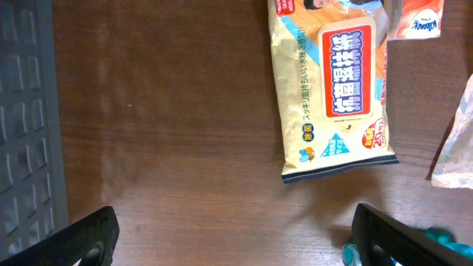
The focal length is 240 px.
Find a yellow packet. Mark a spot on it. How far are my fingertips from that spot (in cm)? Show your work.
Where the fingertips would meet: pixel (234, 218), depth: about 9.5 cm
Yellow packet: pixel (327, 32), depth: about 22.8 cm
Forward = object depth - fingertip depth = 22.8 - 9.5 = 13.3 cm
Right of the fingertips: about 8.7 cm
Down from the fingertips: about -13.1 cm
Straight-line distance = sqrt(forward^2 + right^2 + down^2) = sqrt(13.3^2 + 8.7^2 + (-13.1)^2) = 20.6 cm
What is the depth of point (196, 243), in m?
0.31
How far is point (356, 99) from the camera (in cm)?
24.5
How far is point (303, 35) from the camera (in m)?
0.23
